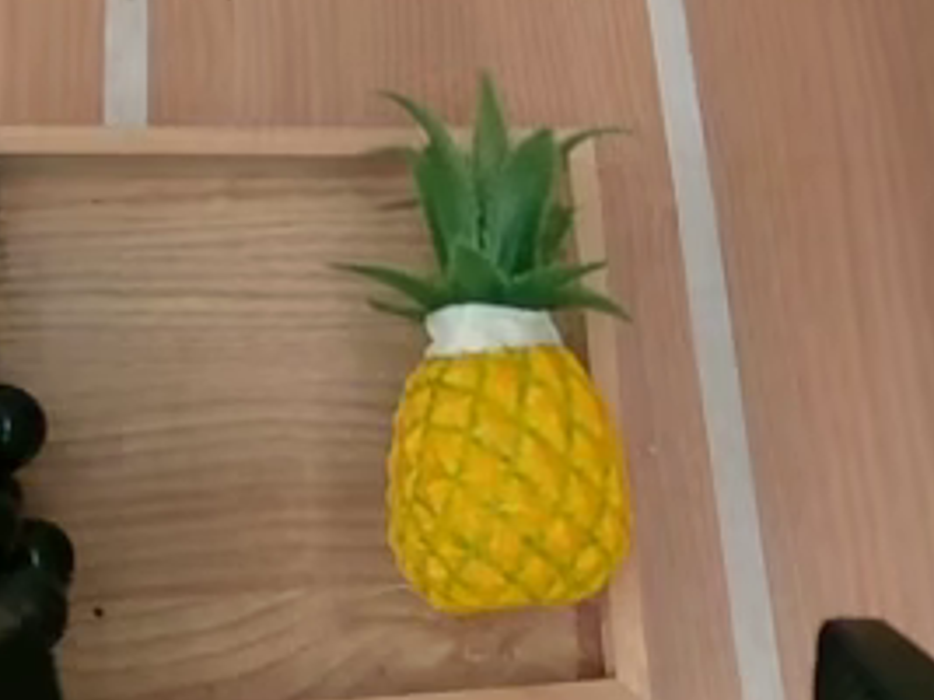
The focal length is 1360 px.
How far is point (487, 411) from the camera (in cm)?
31.0
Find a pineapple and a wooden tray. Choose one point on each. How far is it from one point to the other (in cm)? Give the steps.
Pineapple: at (505, 474), depth ~ 30.5 cm
Wooden tray: at (218, 376), depth ~ 35.6 cm
Offset across the image ~ 8.1 cm
Depth offset = 35.6 - 30.5 = 5.1 cm
Total distance = sqrt(offset across the image**2 + depth offset**2) = sqrt(8.1**2 + 5.1**2) = 9.6 cm
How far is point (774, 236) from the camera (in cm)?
40.9
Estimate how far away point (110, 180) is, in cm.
36.6
